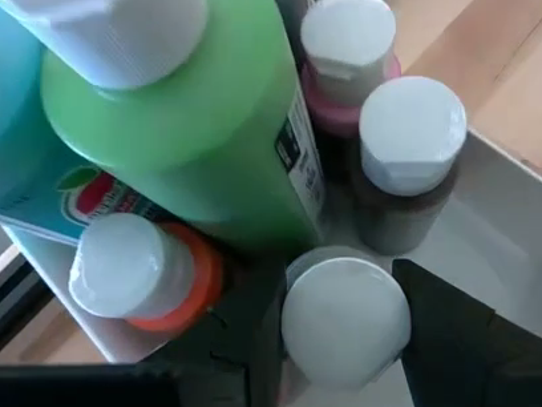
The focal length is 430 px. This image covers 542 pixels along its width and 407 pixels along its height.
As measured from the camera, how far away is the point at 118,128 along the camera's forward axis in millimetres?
75

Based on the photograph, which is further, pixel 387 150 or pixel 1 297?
pixel 1 297

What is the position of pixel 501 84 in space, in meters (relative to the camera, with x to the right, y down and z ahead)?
(0.116, -0.060, 0.209)

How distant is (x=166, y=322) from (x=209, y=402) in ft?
0.26

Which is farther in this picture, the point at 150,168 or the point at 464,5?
the point at 464,5

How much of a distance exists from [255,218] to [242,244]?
23 millimetres

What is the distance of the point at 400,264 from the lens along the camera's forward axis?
0.328ft

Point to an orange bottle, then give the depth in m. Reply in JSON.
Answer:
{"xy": [157, 274], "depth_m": 0.107}

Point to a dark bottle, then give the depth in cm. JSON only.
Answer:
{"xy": [409, 157], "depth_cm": 10.2}

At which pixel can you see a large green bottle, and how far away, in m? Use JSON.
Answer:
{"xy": [202, 104], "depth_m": 0.072}

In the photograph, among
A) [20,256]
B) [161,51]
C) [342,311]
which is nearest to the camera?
[161,51]

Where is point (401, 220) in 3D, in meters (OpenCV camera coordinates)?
(0.039, 0.005, 0.127)

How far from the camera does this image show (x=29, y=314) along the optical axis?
224 mm

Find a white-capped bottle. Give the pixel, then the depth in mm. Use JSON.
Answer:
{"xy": [344, 319], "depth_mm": 86}

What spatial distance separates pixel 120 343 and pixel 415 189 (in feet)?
0.31

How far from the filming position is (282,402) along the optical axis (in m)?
0.19

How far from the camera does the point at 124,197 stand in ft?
0.38

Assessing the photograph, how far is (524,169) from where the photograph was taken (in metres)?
0.14

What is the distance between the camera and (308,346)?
87 mm

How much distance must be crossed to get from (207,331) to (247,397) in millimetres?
12

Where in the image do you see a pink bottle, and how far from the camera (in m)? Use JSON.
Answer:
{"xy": [343, 56], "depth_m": 0.114}

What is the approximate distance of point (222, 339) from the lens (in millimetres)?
66
